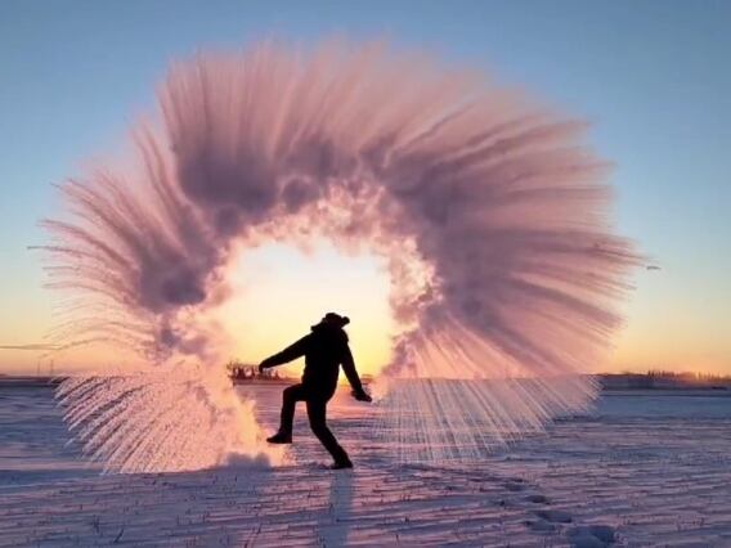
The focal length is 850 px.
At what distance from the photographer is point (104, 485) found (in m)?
11.3

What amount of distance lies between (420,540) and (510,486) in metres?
3.88

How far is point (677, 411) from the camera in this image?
1642 inches

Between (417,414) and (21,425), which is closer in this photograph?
(21,425)

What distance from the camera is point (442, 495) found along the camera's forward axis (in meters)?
10.1

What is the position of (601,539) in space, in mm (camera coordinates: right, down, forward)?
(2107, 2374, 7605)

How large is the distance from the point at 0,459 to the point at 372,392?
7218 millimetres

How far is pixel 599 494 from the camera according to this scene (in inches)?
409

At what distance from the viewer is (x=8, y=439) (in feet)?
67.4

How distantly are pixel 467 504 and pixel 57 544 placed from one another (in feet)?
14.3

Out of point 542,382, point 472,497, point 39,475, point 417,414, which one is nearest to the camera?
point 472,497

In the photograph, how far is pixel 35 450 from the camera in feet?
58.4

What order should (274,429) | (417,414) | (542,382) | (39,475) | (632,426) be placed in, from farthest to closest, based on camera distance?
(417,414) > (632,426) > (274,429) > (542,382) > (39,475)

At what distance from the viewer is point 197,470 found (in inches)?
523

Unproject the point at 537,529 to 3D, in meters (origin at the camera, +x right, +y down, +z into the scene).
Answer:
(1.61, 2.39, 7.96)

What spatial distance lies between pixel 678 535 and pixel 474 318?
891 cm

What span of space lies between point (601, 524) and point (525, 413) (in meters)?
9.80

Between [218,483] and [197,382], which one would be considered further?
[197,382]

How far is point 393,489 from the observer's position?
10.7 m

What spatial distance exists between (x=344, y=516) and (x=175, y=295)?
8597 mm

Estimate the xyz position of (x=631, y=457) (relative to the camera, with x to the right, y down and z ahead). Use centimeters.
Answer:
(497, 344, 1595)

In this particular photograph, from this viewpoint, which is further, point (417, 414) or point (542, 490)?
point (417, 414)

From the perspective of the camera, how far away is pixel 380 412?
124ft
